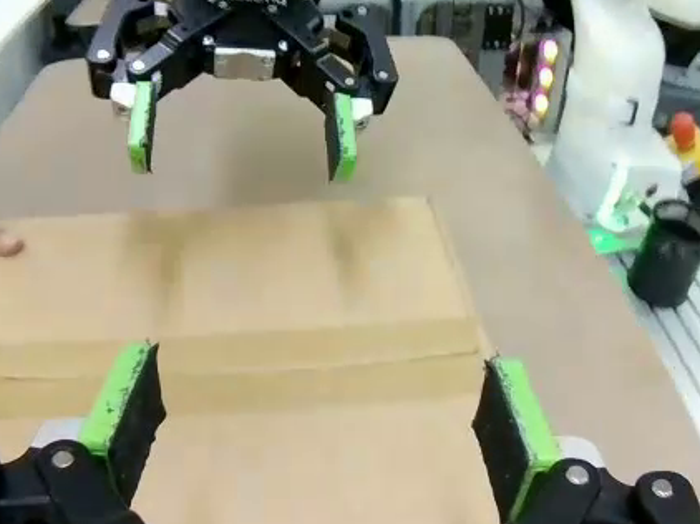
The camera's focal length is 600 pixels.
[request] Distance of the box at (176, 325) from the lens? Roughly is fine. Spell it out.
[reply] two hundred eighty millimetres
[request] point (463, 9) or the black cup at (664, 259) nearer to camera
[reply] the black cup at (664, 259)
[request] How much extra distance from the camera does point (546, 101) have compared with point (352, 194)? Roughly is fine. Spell it out.
[reply] one thousand five hundred nine millimetres
[request] Is point (153, 53) less than 120 millimetres out from the lens? Yes or no?
[reply] no
[request] Which is nearer to us in this shot, point (390, 246) or point (536, 513)?
[reply] point (536, 513)
[request] distance from camera to point (221, 498)? Roughly is fine. Spell it out.
[reply] two hundred fourteen millimetres
[request] How long would a straight line from the box at (176, 325) to the black cup at (664, 259) be? Roughly is fine. Spell it out.
[reply] five hundred thirty-seven millimetres
